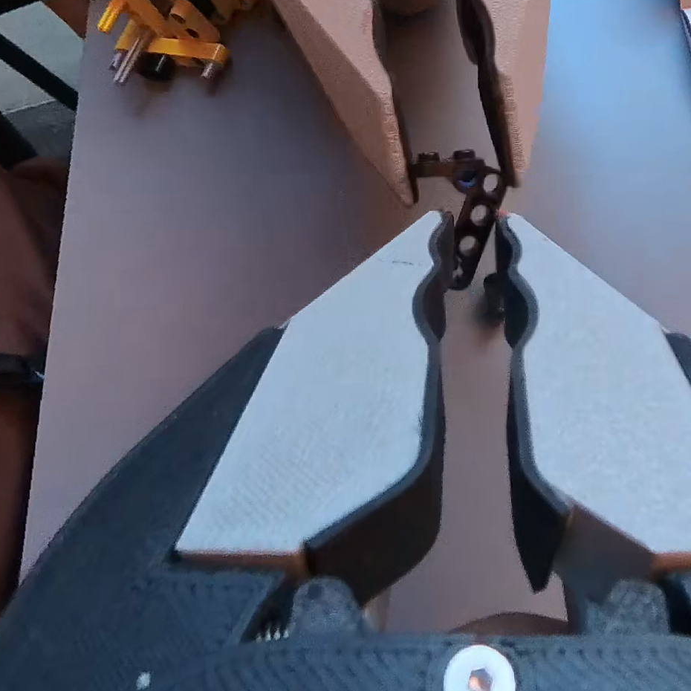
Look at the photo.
| direct distance point (475, 99)–point (475, 119) (millimeters) | 9 |
| farther from camera (point (475, 99) vs point (404, 156)) | point (475, 99) |
| farther object (point (556, 15) | point (137, 123)) | point (137, 123) |
| straight-line distance point (472, 495) to point (17, 510) (millimeters) | 221 |
| point (472, 495) depth from viewpoint (millimeters) | 182 |
| point (475, 119) distance from viewpoint (millimeters) | 211 |
| spatial distance point (137, 123) to point (556, 15) (millimeters) | 180 |
